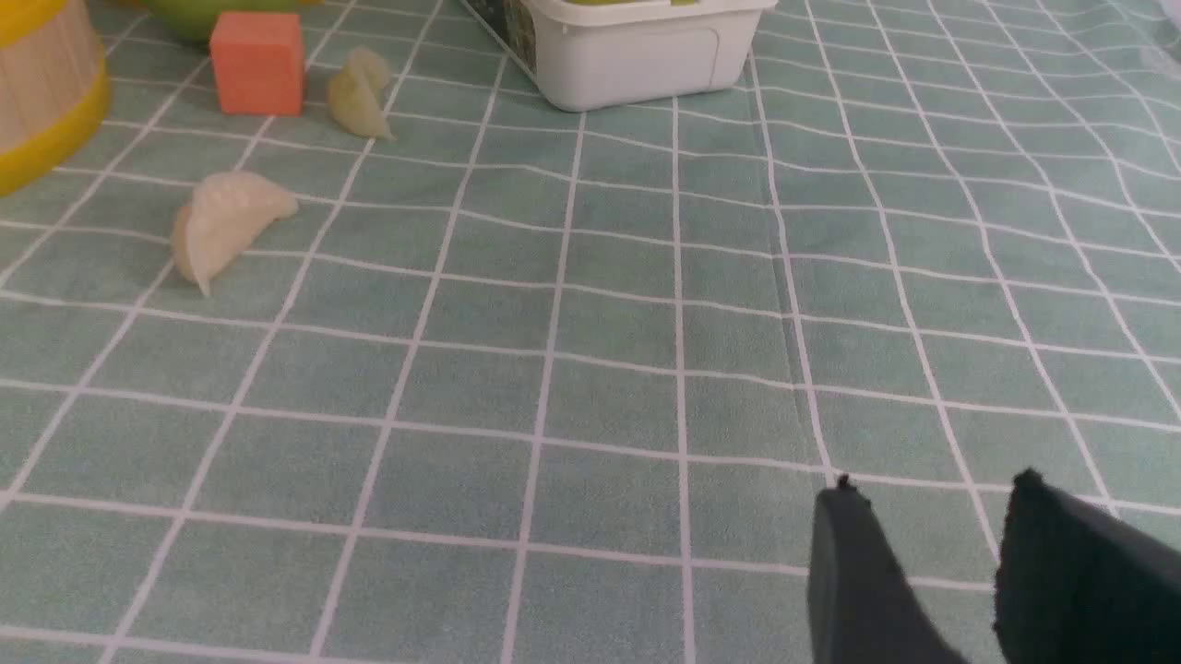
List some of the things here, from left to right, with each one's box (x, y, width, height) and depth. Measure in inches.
yellow cylindrical container: [0, 0, 110, 196]; 13.3 in
orange block: [209, 12, 96, 103]; 14.9 in
white plastic container: [464, 0, 312, 112]; 15.8 in

